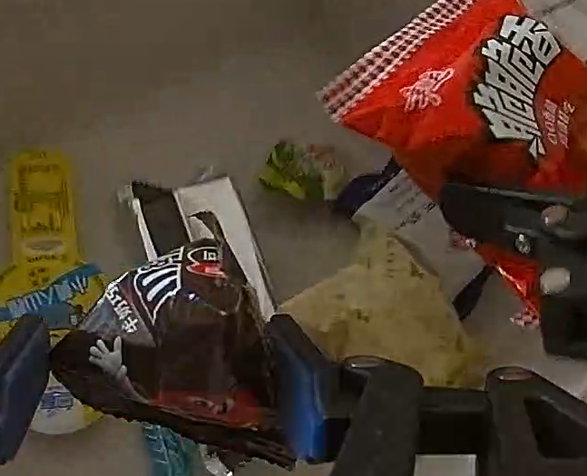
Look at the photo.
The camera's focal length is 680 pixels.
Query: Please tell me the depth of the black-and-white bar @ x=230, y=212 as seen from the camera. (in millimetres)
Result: 278 millimeters.
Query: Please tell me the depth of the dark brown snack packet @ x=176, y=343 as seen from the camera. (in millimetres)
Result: 134 millimeters.
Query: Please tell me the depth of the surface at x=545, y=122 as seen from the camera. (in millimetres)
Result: 193 millimeters.
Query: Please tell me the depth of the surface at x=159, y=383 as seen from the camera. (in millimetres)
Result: 134 millimeters.
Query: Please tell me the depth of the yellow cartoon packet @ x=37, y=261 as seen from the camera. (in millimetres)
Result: 255 millimeters.
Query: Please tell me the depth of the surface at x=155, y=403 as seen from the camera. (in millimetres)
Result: 136 millimeters.
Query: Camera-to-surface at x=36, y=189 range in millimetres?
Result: 267 millimeters.
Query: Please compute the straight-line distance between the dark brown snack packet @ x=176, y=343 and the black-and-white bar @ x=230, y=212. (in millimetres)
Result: 147 millimeters.
